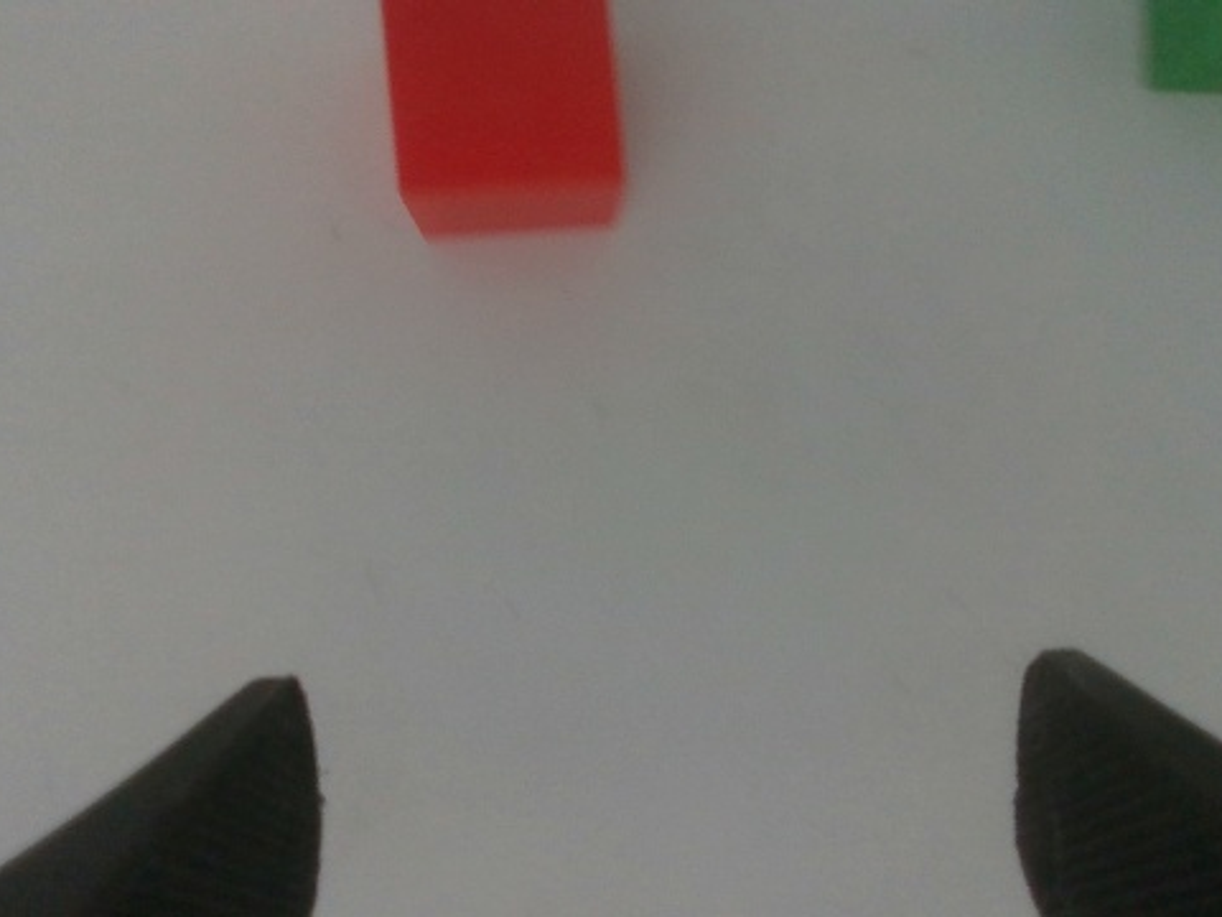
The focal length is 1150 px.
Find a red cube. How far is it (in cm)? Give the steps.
Pixel: (505, 118)
Edges: (392, 119), (616, 104)
Apparent size = √((616 - 392)² + (119 - 104)²) = 225 px
Actual size ≈ 5.0 cm
Distance = focal length · actual size / apparent size = 1150 · 5.0 / 225 = 25.6 cm
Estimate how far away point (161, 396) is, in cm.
29.6
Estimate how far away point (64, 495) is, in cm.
29.3
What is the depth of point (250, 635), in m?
0.294
